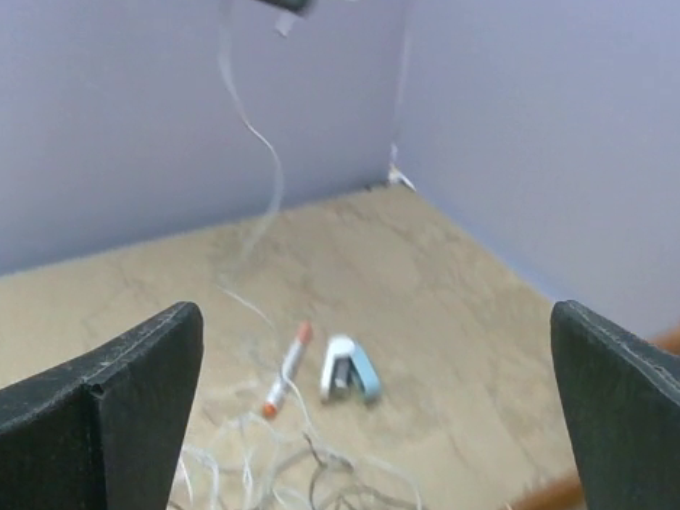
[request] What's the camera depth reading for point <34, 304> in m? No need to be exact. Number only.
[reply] 0.68
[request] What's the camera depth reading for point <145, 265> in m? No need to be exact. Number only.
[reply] 0.74
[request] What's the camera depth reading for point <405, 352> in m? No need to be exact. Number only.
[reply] 0.65
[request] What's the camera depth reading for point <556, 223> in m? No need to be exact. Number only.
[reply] 0.71
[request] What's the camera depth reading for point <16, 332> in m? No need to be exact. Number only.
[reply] 0.64
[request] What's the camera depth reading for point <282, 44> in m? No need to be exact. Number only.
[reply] 0.78
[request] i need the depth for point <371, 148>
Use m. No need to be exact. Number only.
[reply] 0.95
